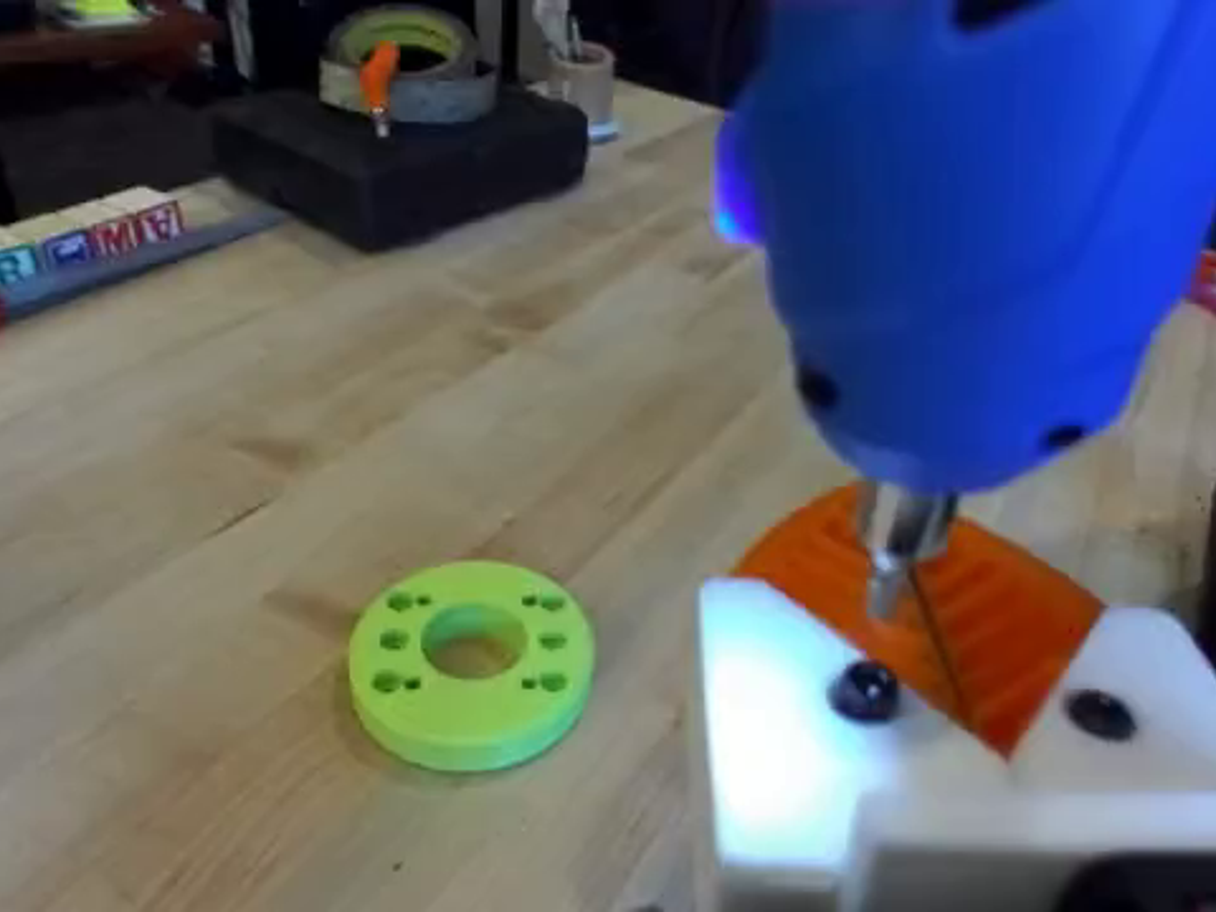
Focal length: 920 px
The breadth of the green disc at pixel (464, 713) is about 9 cm.
